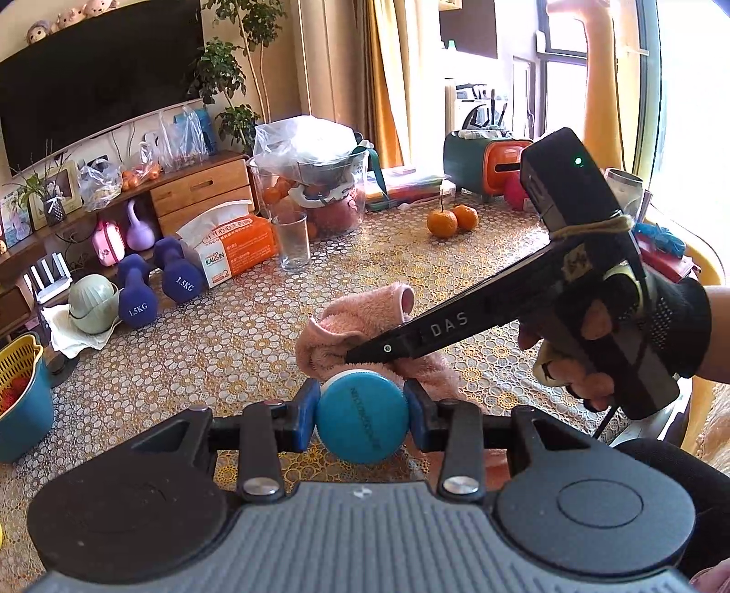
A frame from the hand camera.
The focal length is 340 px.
Q1. Of the curtain at (388, 81) and the surface at (96, 379), which one is farther from the camera?
A1. The curtain at (388, 81)

Q2. Estimate the distance between the camera and the surface at (471, 324). A rough figure will do. Spell it out.
A2. One hundred fifty-seven millimetres

Q3. For this image, is the camera closer to the surface at (555, 315) or not, when compared with the surface at (535, 419)?
A3. No

Q4. Which of the surface at (523, 127) and the surface at (487, 312) is at the greater distance from the camera?
A4. The surface at (523, 127)

Q5. From this vantage point, how far off is the surface at (475, 39)? A rough figure will do. Spell it out.
A5. One thousand seven hundred ninety-five millimetres

Q6. Report the point-to-point distance between the curtain at (388, 81) and the surface at (471, 324). A rough figure will do. Spell it out.
A6. One thousand six hundred fifty-four millimetres

